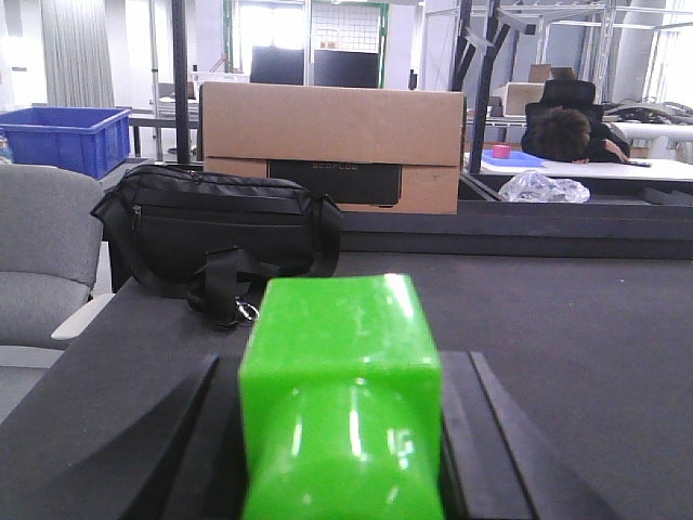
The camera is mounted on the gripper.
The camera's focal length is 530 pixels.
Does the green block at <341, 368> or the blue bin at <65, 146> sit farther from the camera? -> The blue bin is the farther one.
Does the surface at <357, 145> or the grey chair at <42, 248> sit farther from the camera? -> The grey chair at <42, 248> is the farther one.
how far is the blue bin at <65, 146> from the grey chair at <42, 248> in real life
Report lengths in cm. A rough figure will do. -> It's about 37 cm.
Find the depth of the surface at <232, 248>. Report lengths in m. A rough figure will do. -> Maybe 0.70 m.
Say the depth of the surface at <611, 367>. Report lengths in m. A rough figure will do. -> Approximately 0.60 m.
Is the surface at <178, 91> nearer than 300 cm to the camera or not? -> yes
